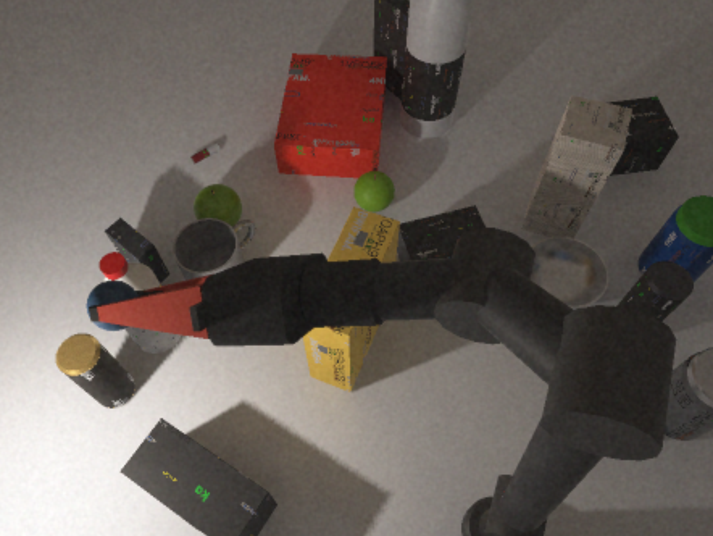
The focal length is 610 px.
For this photo, is the surface at x=592, y=136 or the surface at x=76, y=60 closer to the camera?
Answer:
surface at x=592, y=136
The box at x=576, y=167 or the jar at x=710, y=393, which one's closer?
Answer:
jar
The jar at x=710, y=393 to the box at x=576, y=167, how far? Answer in cm. Roughly is fine.
Answer:
30
In this picture, how far from the camera is the surface at x=407, y=247? Answer in cm. Roughly is fine.
Answer:
84
Verify: the surface at x=415, y=108 has smaller depth from the camera than the surface at x=504, y=433. Yes or no?
Answer:
No.
What's the distance from my viewpoint to the surface at x=312, y=163? Answer in cm. Roughly is fine.
Answer:
96
If I'm looking through this camera, how far away is the surface at x=592, y=262? Answer in cm. Roughly is fine.
Answer:
88
